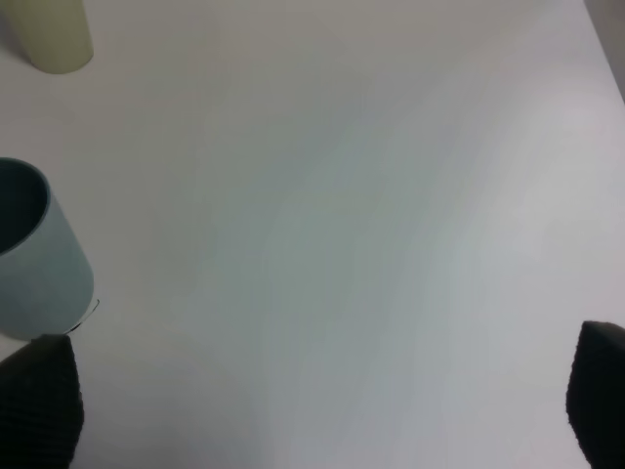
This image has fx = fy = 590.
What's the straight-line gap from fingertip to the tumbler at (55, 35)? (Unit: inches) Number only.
14.7
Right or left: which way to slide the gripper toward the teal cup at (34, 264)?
left
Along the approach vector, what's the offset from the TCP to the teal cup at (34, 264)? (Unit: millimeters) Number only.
131
